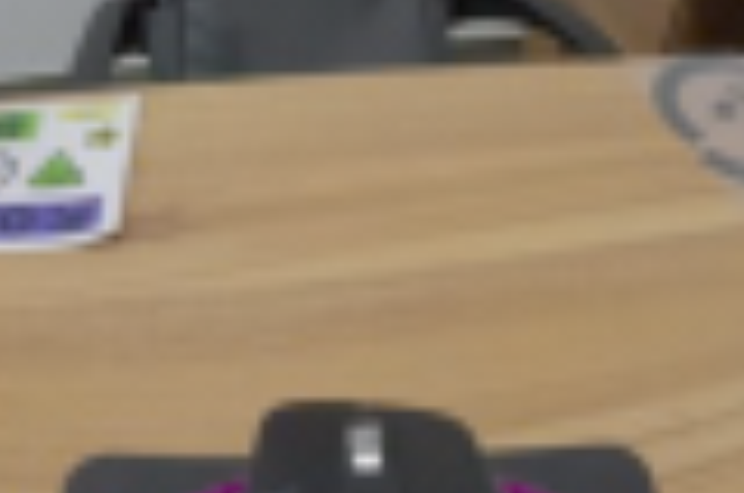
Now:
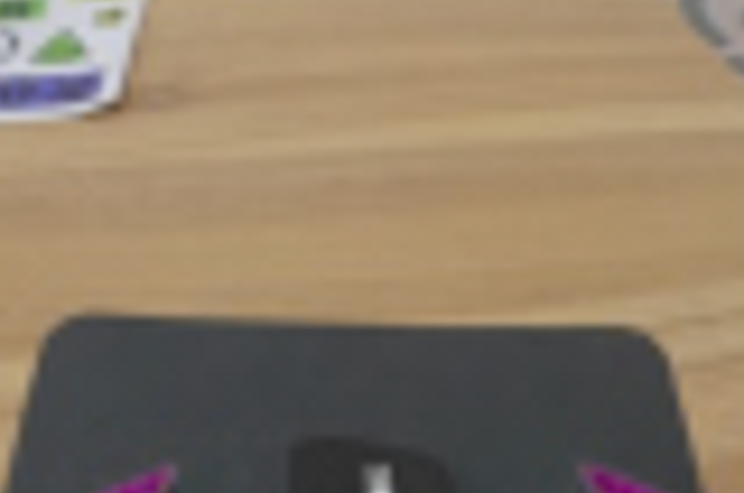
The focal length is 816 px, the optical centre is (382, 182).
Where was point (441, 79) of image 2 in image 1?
[427, 196]
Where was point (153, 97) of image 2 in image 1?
[151, 226]
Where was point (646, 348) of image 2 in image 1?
[628, 461]
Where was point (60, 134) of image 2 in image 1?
[63, 265]
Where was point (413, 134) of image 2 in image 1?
[403, 257]
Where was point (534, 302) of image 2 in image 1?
[525, 422]
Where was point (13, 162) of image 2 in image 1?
[20, 296]
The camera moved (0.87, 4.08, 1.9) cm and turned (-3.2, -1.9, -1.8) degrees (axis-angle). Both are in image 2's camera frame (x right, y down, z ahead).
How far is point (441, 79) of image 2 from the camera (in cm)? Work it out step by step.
Same point in image 1: (427, 196)
Lens distortion: small
With the camera's turn undone = (427, 196) rotated by (3.2, 1.9, 1.8) degrees = (454, 152)
Parallax in y = 152 - 79 = 73 px
Pixels from centre = 152 - 182 = -30 px
Depth = (focal length * move down - pixels from centre * move ahead) / parallax = (816 * 4.08 - (-30) * 1.9) / 73 = (3329.28 - (-57)) / 73 = 3386.28 / 73 = 46.4 cm
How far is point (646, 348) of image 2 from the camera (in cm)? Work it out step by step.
Same point in image 1: (628, 461)
Lens distortion: too large to triangulate
Estimated depth ~ 32.3 cm
